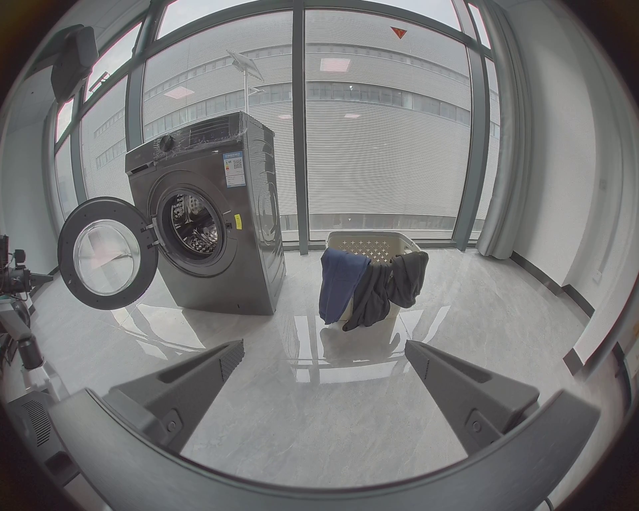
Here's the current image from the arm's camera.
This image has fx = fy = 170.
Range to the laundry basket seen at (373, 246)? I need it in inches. 33.2
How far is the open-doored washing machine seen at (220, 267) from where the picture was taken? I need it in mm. 660
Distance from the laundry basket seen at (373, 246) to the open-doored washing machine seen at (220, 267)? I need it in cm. 71.1
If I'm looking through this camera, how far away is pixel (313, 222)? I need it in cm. 140.4
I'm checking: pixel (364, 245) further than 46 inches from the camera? no
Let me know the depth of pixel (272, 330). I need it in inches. 28.8
